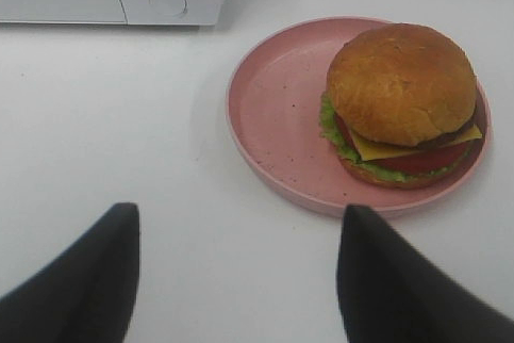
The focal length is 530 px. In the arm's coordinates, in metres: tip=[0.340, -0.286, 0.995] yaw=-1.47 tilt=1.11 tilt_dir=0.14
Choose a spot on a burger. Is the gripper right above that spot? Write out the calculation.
Burger: at (402, 103)
Where the gripper would land: below the image
Offset right in the image: about 0.098 m
Offset up in the image: about 0.170 m
Image right, in the arm's axes = (cos(yaw), sin(yaw)) = (cos(-1.47), sin(-1.47)) = (0.101, -0.995)
Image up, in the arm's axes = (-sin(yaw), cos(yaw)) = (0.995, 0.101)
Move = offset right * image right + offset up * image up = 0.098 * (0.101, -0.995) + 0.170 * (0.995, 0.101) = (0.179, -0.080) m
New position = tip + move = (0.340, -0.286) + (0.179, -0.080) = (0.519, -0.366) m
Distance to move = sqrt(0.179^2 + (-0.080)^2) = 0.196 m
Lined up (within 0.02 m)? 0.196 >= 0.02, so no
